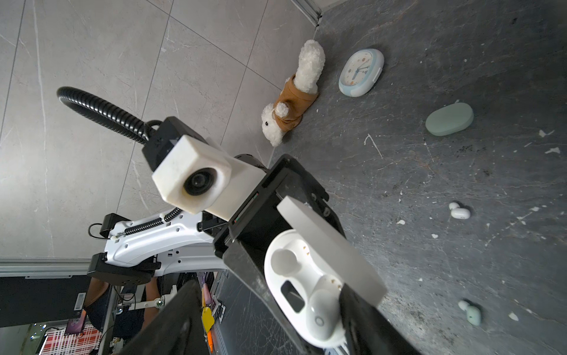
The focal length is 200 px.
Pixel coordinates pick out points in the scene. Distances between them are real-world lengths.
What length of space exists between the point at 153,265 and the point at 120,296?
0.596 meters

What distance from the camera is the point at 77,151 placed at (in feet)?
1.773

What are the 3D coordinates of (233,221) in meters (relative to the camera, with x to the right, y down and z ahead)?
(-0.032, 0.034, 0.166)

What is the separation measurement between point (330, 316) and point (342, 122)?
50.6 cm

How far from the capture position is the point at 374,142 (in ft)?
1.463

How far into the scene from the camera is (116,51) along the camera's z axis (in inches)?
20.68

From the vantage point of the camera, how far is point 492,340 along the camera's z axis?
25.9cm

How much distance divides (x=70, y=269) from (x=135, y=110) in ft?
1.609

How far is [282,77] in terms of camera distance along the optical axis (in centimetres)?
77.8

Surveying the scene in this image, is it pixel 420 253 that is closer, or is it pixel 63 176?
pixel 420 253

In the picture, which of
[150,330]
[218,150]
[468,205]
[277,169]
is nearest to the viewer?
[150,330]

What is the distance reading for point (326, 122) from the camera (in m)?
0.576

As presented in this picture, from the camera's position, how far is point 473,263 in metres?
0.287

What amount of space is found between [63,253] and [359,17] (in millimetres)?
1075

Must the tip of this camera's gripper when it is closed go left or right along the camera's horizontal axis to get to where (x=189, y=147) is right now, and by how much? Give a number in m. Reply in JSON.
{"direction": "left", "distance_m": 0.041}

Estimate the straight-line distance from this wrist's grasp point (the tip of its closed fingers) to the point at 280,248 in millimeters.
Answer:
31

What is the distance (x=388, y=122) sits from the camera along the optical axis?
43.0cm

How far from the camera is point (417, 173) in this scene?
0.366m

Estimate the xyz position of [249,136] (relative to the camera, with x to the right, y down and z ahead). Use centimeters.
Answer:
(-8.9, -15.3, 78.0)

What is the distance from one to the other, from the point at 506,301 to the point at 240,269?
1.177 feet

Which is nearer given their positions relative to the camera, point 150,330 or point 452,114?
point 150,330

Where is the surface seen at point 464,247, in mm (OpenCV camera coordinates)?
(290, 97, 298)

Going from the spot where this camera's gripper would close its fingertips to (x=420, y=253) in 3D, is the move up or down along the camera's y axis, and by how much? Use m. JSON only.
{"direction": "down", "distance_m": 0.070}

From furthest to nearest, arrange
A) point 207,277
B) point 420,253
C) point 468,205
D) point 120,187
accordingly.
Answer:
point 207,277 → point 120,187 → point 420,253 → point 468,205

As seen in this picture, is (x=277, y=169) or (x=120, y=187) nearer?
(x=277, y=169)

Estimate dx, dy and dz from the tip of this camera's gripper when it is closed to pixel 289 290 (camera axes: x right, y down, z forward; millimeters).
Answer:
(11, 8, 16)

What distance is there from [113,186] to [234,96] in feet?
1.540
